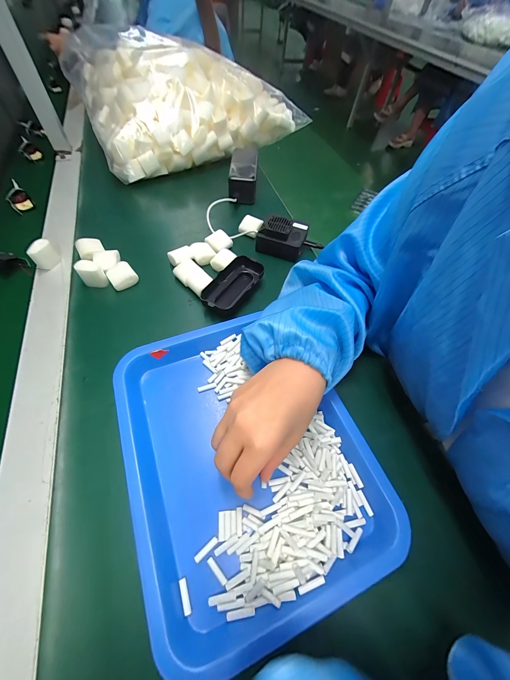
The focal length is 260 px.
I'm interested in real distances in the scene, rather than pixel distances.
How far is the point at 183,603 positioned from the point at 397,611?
0.183 m

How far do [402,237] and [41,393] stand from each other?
41.1 centimetres

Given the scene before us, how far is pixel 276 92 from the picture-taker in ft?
1.995

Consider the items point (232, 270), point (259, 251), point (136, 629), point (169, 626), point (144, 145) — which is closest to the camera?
point (169, 626)

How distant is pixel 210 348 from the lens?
1.107 ft

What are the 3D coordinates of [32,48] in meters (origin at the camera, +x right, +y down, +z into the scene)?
(-0.816, -1.071, 0.949)

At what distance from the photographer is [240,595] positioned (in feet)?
0.690

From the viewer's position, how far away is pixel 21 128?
2.269 ft

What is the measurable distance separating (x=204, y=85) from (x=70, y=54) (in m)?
0.569

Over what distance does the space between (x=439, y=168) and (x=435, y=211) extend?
31 mm

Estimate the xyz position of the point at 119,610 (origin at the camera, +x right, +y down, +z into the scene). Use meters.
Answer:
(-0.115, 0.228, 0.218)

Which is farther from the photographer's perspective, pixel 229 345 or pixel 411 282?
pixel 229 345

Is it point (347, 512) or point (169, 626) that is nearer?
point (169, 626)

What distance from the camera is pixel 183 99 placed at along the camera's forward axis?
52.1cm

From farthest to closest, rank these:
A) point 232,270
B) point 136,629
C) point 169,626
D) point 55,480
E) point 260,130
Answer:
point 260,130 > point 232,270 > point 55,480 > point 136,629 > point 169,626

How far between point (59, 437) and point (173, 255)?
0.925ft

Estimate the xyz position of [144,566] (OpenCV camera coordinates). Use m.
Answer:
(-0.094, 0.193, 0.220)

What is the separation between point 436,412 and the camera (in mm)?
236

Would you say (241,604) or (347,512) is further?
(347,512)

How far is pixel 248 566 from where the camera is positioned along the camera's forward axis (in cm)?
21.9

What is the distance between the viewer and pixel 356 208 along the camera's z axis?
6.484 feet

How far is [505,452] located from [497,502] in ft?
0.144

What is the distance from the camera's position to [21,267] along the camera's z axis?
416 millimetres
